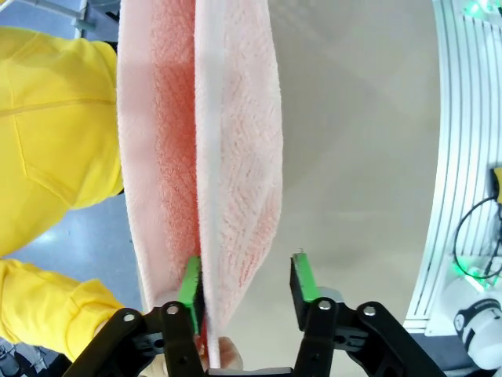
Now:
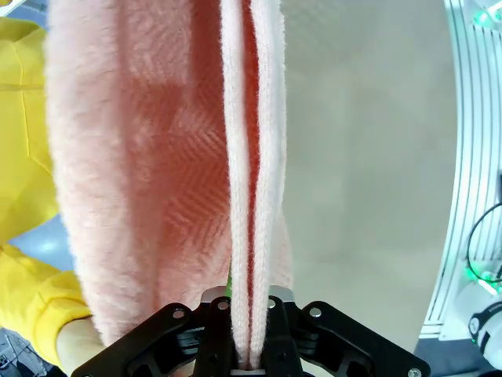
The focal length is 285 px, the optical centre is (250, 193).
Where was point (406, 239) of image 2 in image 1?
[385, 233]
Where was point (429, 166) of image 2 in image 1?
[409, 159]
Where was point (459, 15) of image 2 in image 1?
[448, 4]
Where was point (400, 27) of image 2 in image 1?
[381, 17]
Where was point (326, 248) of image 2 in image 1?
[303, 240]
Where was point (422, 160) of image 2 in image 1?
[402, 152]
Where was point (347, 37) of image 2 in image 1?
[326, 27]
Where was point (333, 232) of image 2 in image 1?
[310, 224]
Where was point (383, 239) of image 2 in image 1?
[362, 232]
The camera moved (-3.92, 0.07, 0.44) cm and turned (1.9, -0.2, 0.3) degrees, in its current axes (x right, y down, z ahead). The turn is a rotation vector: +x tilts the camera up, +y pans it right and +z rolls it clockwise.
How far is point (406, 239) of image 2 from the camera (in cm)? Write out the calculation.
Match in image 1: (385, 233)
Lens distortion: too large to triangulate
Depth ~ 45.7 cm
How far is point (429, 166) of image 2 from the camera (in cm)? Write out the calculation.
Match in image 1: (409, 159)
Lens distortion: too large to triangulate
Depth ~ 42.8 cm
